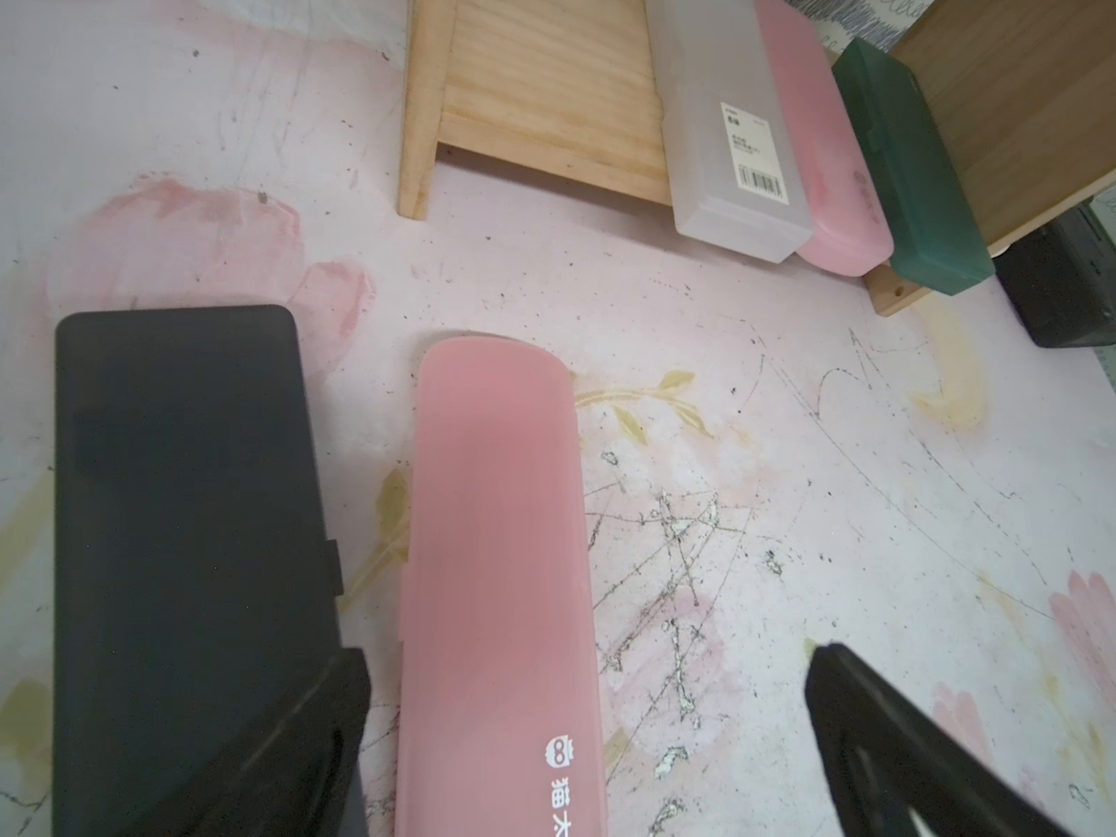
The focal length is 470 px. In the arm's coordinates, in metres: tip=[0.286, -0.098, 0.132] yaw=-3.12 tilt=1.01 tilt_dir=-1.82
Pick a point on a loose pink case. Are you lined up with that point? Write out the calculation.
Loose pink case: pixel (499, 544)
Spot straight below the gripper: (490, 673)
Offset right in the picture ≈ 0.000 m
Offset up in the picture ≈ 0.044 m
Picture right, in the arm's axes = (cos(yaw), sin(yaw)) = (cos(-3.12), sin(-3.12)) = (-1.000, -0.022)
Picture up, in the arm's axes = (-sin(yaw), cos(yaw)) = (0.022, -1.000)
Move = offset right × picture right + offset up × picture up = 0.000 × (-1.000, -0.022) + 0.044 × (0.022, -1.000) = (0.001, -0.044) m
Target = tip + move = (0.286, -0.098) + (0.001, -0.044) = (0.287, -0.142) m
Length of the move = √(0.001² + (-0.044)²) = 0.044 m
Lined up (within 0.02 m)? 0.044 ≥ 0.02, so no
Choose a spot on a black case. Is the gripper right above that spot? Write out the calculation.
Black case: pixel (181, 507)
Spot straight below the gripper: (490, 673)
Offset right in the picture ≈ -0.105 m
Offset up in the picture ≈ 0.044 m
Picture right, in the arm's axes = (cos(yaw), sin(yaw)) = (cos(-3.12), sin(-3.12)) = (-1.000, -0.022)
Picture up, in the arm's axes = (-sin(yaw), cos(yaw)) = (0.022, -1.000)
Move = offset right × picture right + offset up × picture up = -0.105 × (-1.000, -0.022) + 0.044 × (0.022, -1.000) = (0.106, -0.042) m
Target = tip + move = (0.286, -0.098) + (0.106, -0.042) = (0.392, -0.140) m
Length of the move = √(0.106² + (-0.042)²) = 0.114 m
Lined up (within 0.02 m)? 0.114 ≥ 0.02, so no
